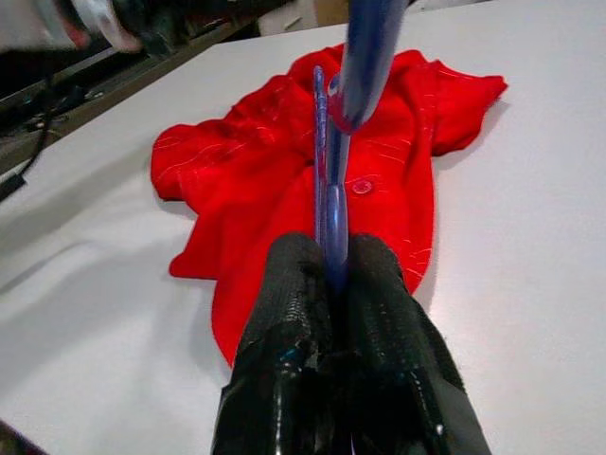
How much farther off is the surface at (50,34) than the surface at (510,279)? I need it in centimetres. About 3.6 cm.
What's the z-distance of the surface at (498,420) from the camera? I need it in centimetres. About 14.8 cm.
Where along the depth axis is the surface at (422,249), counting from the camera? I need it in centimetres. About 21.4 cm.
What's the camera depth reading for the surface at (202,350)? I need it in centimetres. About 21.3 cm.
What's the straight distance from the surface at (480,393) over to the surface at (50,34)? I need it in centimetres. About 30.3 cm.
